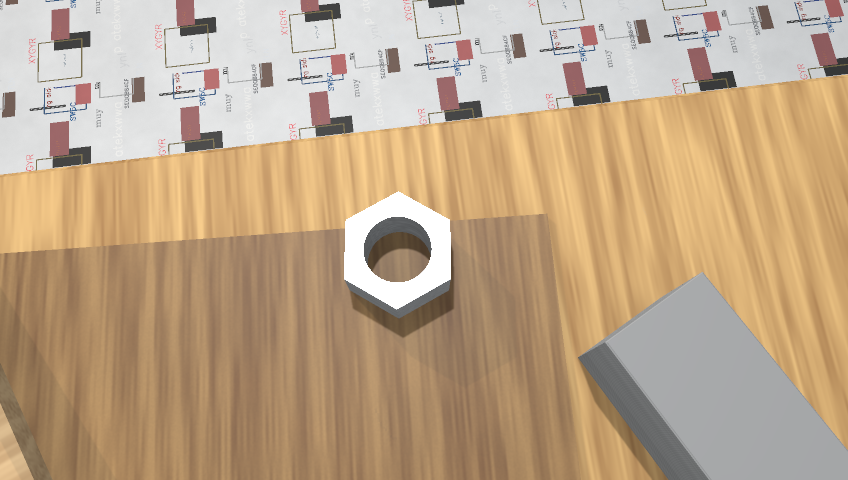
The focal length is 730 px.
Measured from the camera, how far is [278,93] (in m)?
0.95

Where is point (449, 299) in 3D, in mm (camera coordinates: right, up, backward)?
(8, -19, -234)

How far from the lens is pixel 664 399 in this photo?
0.19 m

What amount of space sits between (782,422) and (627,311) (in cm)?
5.9

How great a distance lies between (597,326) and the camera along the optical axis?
0.767 feet

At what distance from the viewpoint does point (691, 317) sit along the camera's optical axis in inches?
7.75

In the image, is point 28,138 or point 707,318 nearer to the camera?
point 707,318

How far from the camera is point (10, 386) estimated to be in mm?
227

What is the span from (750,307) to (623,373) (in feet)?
0.21

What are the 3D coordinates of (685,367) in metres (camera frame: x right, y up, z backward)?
(0.069, -0.034, -0.193)

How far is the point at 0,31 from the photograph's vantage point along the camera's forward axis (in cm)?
98.0

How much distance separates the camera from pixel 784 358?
0.757ft

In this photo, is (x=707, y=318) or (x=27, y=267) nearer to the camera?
(x=707, y=318)

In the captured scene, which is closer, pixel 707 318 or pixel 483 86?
pixel 707 318

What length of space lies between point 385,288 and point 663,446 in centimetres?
9.1

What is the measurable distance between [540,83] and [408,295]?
0.79 metres

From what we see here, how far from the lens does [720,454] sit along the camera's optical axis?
187 millimetres
